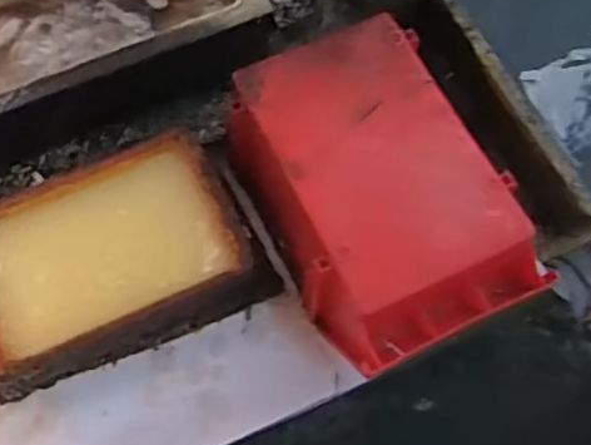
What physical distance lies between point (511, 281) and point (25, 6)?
0.440 m

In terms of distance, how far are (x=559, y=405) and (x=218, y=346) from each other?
1.257 m

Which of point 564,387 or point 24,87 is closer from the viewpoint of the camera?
point 24,87

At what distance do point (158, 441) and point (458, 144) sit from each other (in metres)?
0.309

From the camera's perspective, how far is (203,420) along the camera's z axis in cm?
55.8

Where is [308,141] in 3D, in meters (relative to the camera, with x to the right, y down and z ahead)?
(0.009, -0.057, 0.528)

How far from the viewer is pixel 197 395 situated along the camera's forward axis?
568 mm

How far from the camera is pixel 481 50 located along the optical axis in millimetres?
640

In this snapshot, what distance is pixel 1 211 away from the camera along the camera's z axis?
0.557 meters

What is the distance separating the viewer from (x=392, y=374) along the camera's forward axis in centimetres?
138.9

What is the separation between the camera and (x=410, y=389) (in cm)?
141.7

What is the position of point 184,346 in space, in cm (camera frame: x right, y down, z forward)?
(-8.8, 9.8, 58.5)

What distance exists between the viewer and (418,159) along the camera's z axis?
1.744 feet

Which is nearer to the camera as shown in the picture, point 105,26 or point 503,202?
point 503,202

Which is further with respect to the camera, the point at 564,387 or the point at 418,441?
the point at 564,387

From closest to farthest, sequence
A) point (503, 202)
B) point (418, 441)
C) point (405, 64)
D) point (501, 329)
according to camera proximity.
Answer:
1. point (503, 202)
2. point (405, 64)
3. point (418, 441)
4. point (501, 329)

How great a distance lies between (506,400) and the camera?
1759 millimetres

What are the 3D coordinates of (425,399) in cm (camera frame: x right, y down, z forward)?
(25.1, 34.2, 143.7)

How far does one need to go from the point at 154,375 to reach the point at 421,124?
0.278m

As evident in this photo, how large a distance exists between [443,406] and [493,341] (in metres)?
0.227

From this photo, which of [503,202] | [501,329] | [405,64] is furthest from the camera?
[501,329]

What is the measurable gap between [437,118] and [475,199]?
0.229ft

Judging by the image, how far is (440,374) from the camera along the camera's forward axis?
1.456 m
